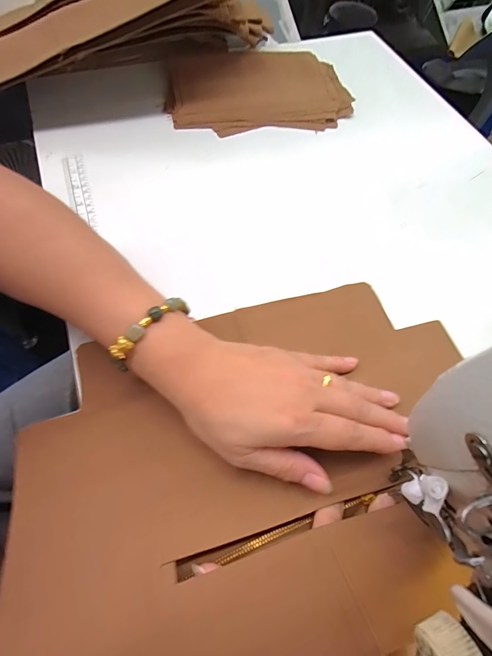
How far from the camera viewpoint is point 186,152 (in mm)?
400

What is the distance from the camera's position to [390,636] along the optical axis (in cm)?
15.4

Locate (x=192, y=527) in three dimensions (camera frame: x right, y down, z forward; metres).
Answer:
(-0.035, 0.128, 0.208)

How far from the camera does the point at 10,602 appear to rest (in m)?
0.18

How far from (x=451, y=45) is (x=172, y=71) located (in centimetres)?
66.0

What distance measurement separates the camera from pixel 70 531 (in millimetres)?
206

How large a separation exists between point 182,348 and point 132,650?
16.1 cm

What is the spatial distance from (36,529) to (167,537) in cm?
8.3

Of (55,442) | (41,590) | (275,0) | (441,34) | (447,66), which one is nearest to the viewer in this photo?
(41,590)

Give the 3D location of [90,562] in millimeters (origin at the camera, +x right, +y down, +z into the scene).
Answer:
(-94, 141, 196)

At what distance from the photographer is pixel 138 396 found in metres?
0.25

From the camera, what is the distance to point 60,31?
33.9cm

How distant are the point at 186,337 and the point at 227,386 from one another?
0.04m

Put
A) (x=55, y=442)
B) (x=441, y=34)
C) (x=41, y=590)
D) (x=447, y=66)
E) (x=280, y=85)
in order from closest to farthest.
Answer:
(x=41, y=590) < (x=55, y=442) < (x=280, y=85) < (x=441, y=34) < (x=447, y=66)

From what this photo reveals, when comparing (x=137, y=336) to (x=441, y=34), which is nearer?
(x=137, y=336)

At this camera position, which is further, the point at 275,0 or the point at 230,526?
the point at 275,0

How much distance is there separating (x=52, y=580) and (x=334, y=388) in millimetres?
207

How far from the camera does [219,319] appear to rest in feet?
0.94

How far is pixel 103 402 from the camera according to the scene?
24.8cm

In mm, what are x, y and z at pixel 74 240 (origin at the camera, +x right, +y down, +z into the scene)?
(-120, -61, 227)

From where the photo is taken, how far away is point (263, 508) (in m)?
0.22

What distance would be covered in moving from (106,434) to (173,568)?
0.10 metres

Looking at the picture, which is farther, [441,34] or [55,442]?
[441,34]
